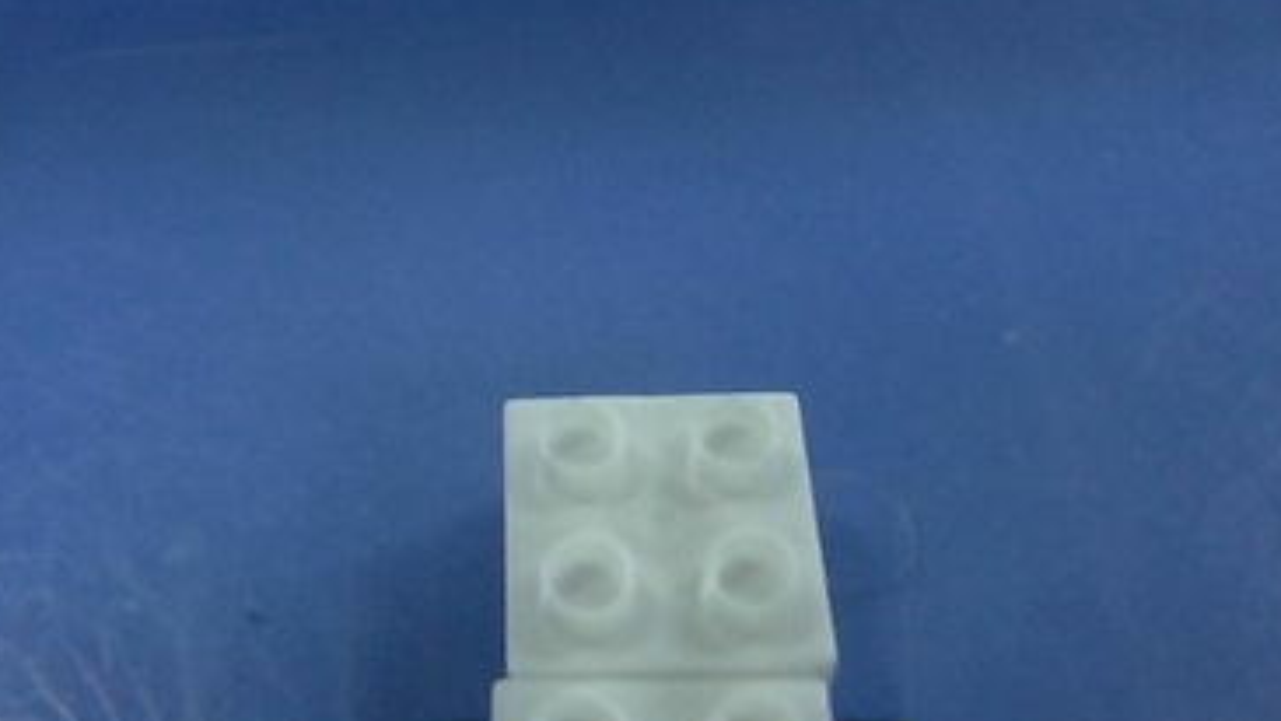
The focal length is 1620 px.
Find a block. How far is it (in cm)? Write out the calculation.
Pixel: (663, 558)
Endpoints: (509, 537), (817, 537)
Size in the image = 817 - 509 = 308 px
True size ≈ 3.1 cm
Depth = focal length × true size / size in the image = 1620 × 3.1 / 308 = 16.3 cm
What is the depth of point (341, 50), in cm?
24.1
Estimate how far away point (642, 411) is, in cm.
17.1
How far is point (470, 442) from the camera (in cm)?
19.6
